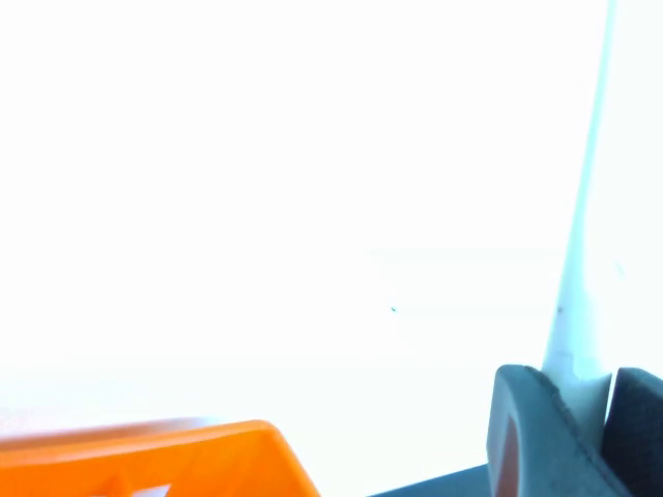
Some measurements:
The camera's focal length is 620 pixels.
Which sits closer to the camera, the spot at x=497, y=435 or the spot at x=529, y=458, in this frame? The nearer one is the spot at x=529, y=458.
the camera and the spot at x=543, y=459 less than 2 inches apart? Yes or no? No.
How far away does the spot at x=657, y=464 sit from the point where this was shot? 4 inches or so.
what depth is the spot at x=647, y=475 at 4 inches from the camera.
